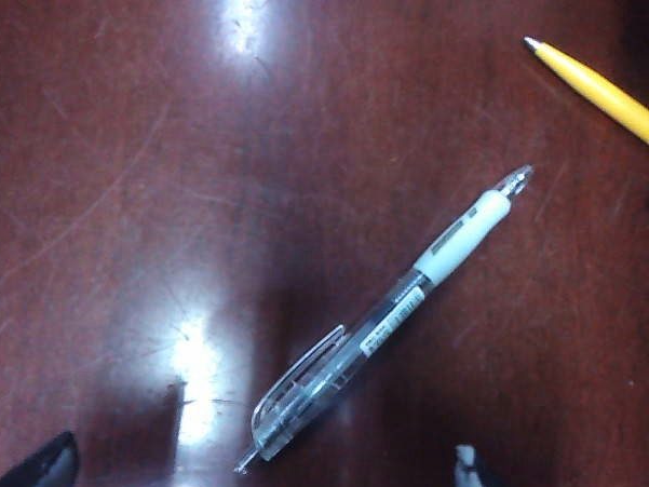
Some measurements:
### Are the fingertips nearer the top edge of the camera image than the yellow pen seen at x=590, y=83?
No

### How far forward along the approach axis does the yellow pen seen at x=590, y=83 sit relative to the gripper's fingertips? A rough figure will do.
0.13 m

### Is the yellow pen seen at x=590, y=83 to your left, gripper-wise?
No

